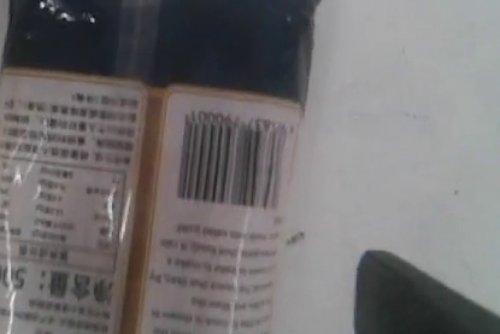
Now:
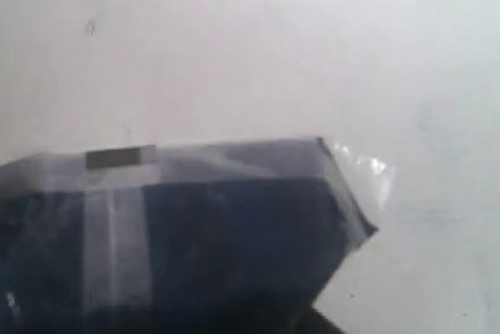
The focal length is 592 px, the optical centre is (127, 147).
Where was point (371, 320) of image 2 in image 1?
[479, 228]
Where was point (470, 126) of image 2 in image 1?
out of view
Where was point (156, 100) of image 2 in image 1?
out of view
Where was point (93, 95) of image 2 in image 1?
out of view
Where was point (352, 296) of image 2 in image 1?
[457, 192]
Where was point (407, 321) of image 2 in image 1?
out of view
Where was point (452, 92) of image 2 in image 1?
out of view
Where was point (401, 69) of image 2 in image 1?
out of view
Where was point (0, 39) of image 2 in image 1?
out of view
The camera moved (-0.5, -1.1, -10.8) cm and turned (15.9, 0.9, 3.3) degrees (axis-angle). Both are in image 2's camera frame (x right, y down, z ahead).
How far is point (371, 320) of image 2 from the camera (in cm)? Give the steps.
Same point in image 1: (479, 228)
Lens distortion: small
With the camera's turn undone = (479, 228) rotated by (-15.9, -0.9, -3.3) degrees = (502, 382)
Disparity in x = 502 - 371 = 131 px
Pixels from centre = 502 - 127 = 375 px
Depth = (focal length * move right - pixels from centre * move ahead) / disparity = (592 * (-0.5) - 375 * (-10.8)) / 131 = (-296 - (-4050)) / 131 = 3754 / 131 = 28.7 cm
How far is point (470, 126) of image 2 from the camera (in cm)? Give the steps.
Same point in image 1: out of view, so can't triangulate
Depth ~ 31.4 cm
